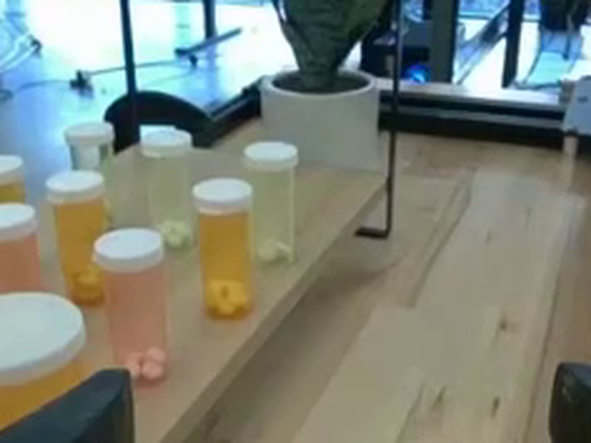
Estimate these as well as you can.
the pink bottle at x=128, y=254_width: 2.3 centimeters
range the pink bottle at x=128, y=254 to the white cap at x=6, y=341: 7.0 centimeters
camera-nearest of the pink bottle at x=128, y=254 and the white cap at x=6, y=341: the white cap
